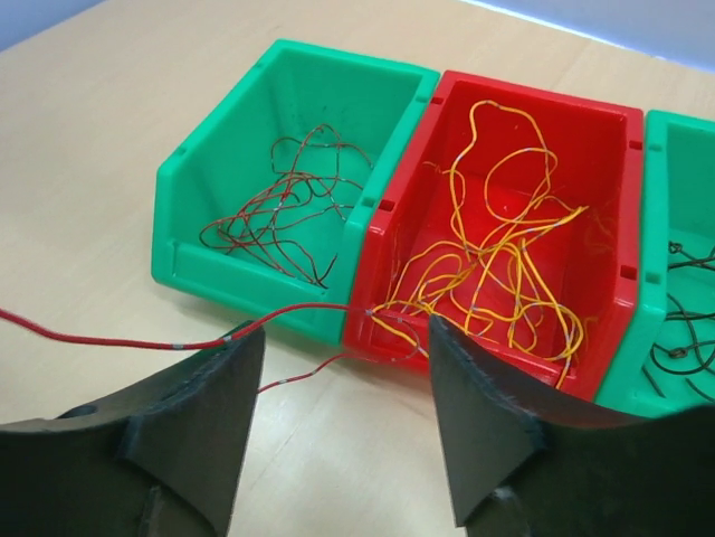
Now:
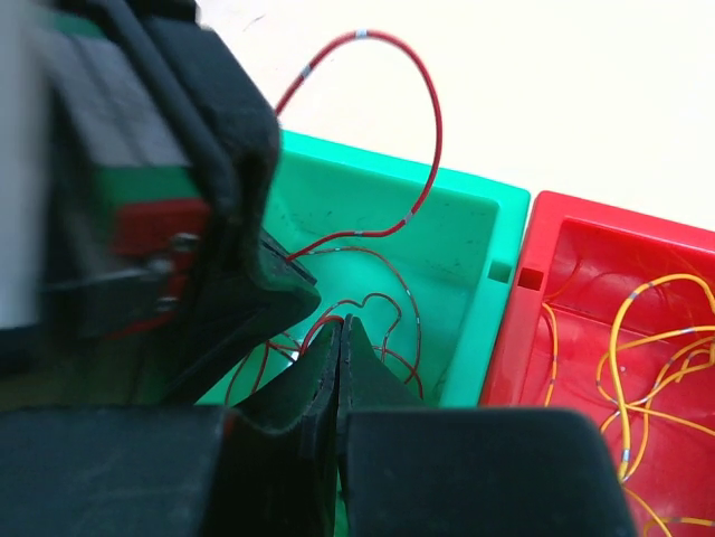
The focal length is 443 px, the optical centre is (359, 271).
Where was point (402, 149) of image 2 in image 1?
hidden
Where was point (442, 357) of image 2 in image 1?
hidden
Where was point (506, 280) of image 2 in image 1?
[424, 102]
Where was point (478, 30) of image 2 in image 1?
[425, 43]
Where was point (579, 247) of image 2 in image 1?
[467, 104]
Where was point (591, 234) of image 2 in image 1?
[471, 90]
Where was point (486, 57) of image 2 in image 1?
[430, 56]
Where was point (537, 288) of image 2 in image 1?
[440, 105]
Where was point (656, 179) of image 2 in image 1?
hidden
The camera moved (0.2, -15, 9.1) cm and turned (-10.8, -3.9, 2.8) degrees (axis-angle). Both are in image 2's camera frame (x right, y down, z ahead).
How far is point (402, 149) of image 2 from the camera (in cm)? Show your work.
Match in image 1: hidden, so can't triangulate
Depth ≈ 26.3 cm
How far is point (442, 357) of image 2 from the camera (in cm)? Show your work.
Match in image 1: hidden, so can't triangulate
Depth ≈ 20.8 cm
